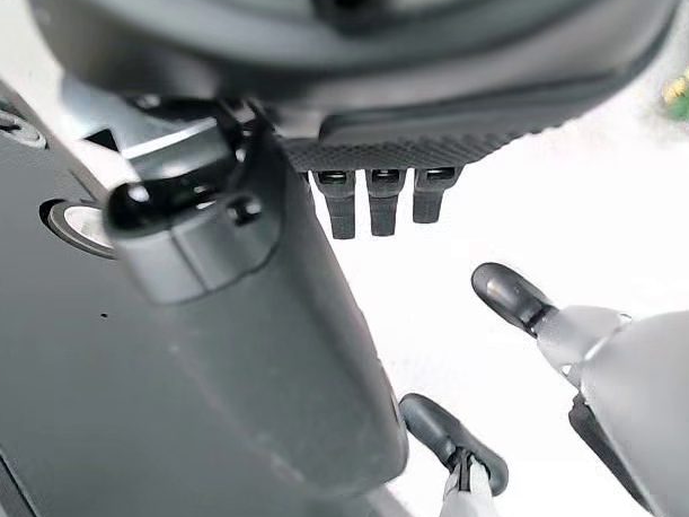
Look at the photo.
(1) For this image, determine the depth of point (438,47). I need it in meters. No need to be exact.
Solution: 0.05 m
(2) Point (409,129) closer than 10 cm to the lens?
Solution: yes
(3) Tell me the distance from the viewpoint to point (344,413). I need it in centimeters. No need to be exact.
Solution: 7 cm
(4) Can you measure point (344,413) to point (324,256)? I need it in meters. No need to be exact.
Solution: 0.03 m
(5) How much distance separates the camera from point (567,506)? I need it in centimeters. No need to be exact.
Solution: 51 cm
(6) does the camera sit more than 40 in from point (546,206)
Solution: no
